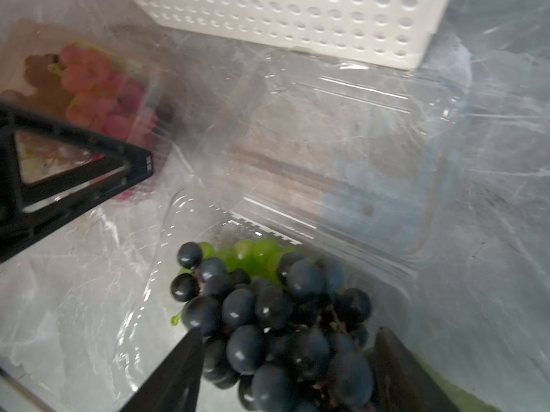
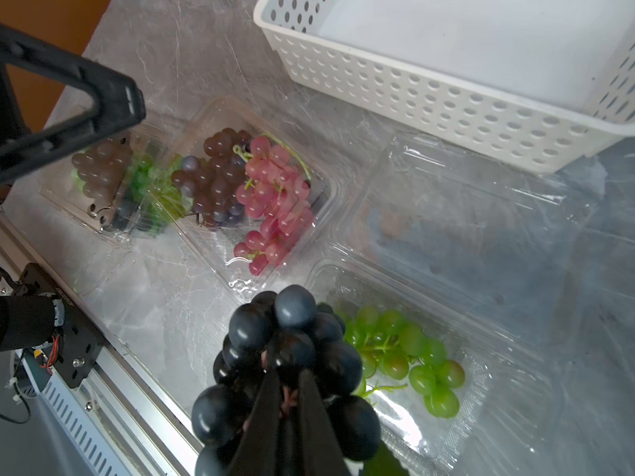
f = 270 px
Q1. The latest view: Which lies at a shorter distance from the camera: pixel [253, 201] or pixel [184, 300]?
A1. Pixel [253, 201], I think.

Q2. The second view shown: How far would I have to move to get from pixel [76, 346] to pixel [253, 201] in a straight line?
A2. Somewhere around 0.315 metres.

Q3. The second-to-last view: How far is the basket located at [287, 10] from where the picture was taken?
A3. 0.185 metres, roughly.

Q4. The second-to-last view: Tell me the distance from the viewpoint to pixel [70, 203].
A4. 0.140 metres or so.

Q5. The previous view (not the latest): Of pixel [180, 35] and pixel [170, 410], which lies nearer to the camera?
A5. Pixel [170, 410] is the nearer one.

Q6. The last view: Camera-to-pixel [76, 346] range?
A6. Its depth is about 0.319 metres.

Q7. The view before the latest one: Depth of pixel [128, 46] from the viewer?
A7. 0.308 metres from the camera.

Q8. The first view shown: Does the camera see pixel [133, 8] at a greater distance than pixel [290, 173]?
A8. yes

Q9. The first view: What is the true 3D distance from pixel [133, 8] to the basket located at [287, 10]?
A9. roughly 0.232 metres

